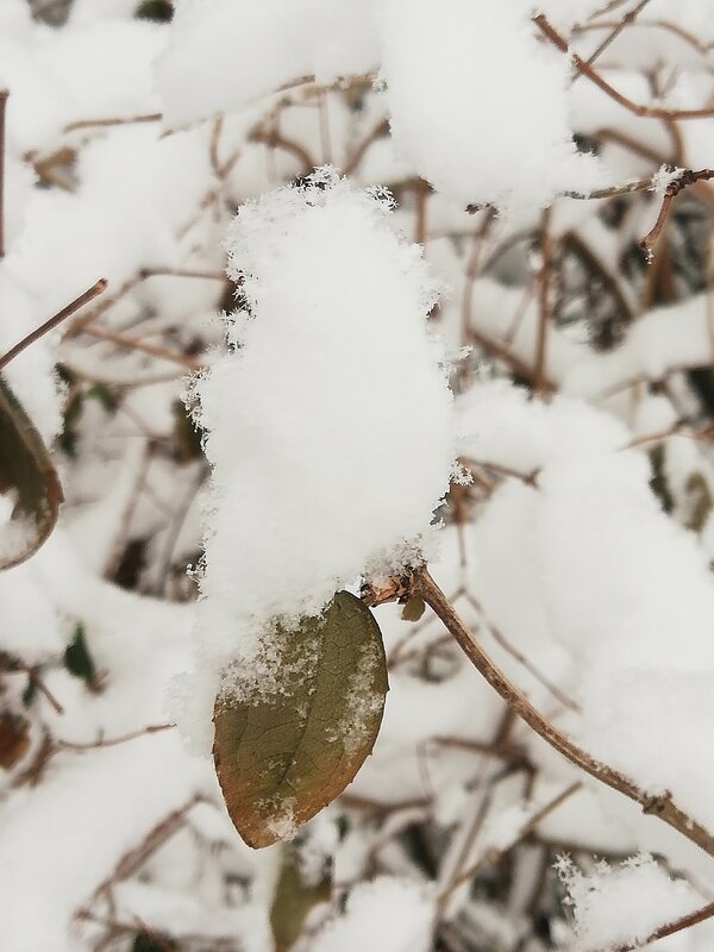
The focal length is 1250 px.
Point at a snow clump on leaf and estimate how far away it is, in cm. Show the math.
Position in the image: (318, 415)
Edges: (204, 734), (356, 192)
Span in the image = sqrt((356 - 204)^2 + (734 - 192)^2) = 563 px
True span: about 10.0 cm
Distance from the camera = focal length * true span / span in the image = 1250 * 10.0 / 563 = 22.2 cm
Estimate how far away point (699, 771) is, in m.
0.288
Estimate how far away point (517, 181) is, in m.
0.271
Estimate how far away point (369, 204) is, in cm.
23.6
